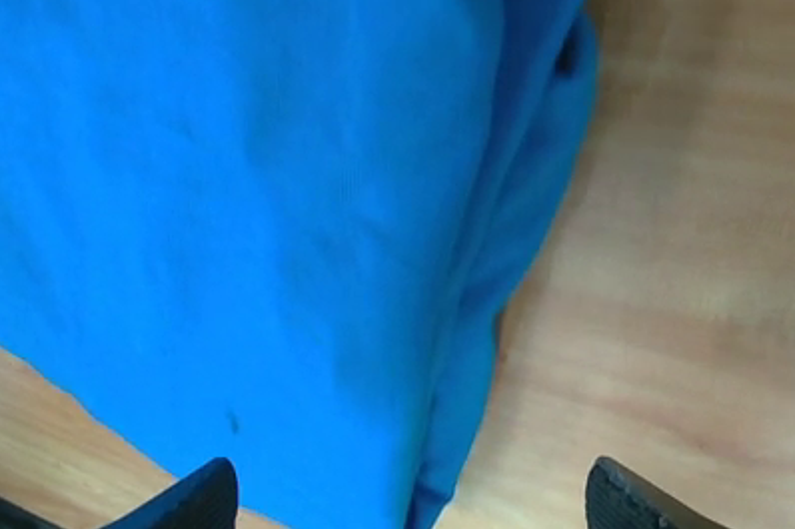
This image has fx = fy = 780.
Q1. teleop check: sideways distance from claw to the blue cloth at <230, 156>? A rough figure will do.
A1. 3 cm to the left to line up with the blue cloth at <230, 156>.

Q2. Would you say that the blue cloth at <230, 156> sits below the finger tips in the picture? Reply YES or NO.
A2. NO.

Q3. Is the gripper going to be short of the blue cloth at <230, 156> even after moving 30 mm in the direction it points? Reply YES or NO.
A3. YES

